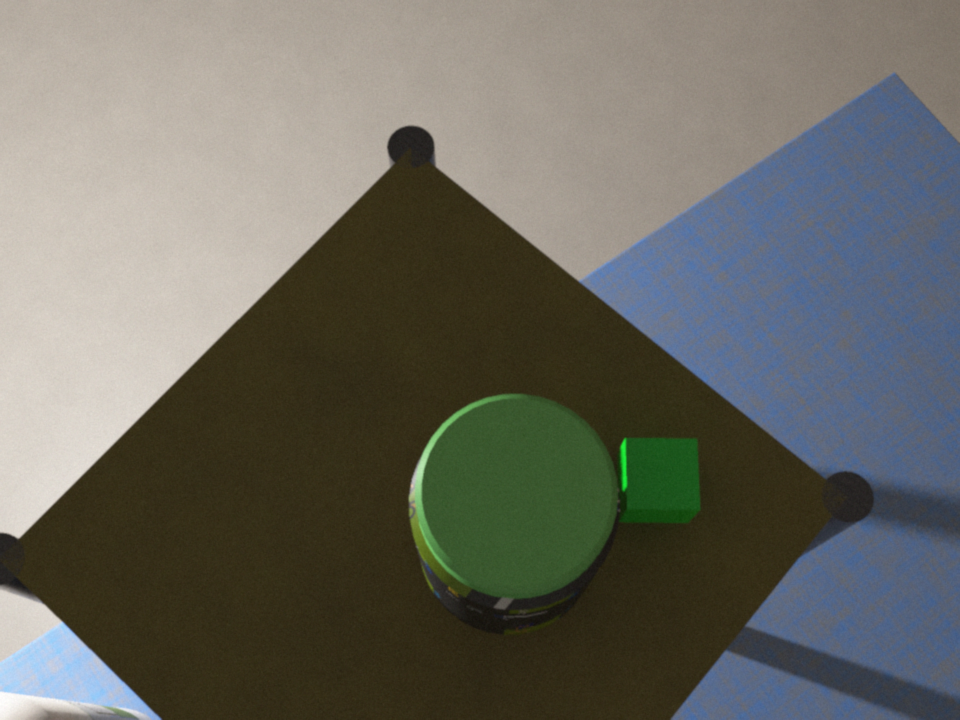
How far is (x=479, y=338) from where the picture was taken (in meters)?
0.488

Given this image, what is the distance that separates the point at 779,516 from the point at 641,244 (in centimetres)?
52.2

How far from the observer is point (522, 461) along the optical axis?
1.191 feet

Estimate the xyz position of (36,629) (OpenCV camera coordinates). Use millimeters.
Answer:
(-545, 331, 1491)

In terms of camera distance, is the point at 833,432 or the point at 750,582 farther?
the point at 833,432

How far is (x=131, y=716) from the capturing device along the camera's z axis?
801 mm

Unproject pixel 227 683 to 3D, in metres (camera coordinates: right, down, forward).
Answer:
(-0.093, 0.119, 0.446)

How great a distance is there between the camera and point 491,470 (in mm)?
362

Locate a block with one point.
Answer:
[658, 480]

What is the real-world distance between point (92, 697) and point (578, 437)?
61.5 cm

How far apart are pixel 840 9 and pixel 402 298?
147.6 centimetres

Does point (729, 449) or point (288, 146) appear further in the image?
point (288, 146)

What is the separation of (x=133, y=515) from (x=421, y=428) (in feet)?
0.378

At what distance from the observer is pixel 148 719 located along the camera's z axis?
0.838m

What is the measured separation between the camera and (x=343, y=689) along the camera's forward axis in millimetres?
445

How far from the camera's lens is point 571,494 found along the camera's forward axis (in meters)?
0.360

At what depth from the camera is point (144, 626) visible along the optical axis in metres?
0.452

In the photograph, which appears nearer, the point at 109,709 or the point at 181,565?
the point at 181,565
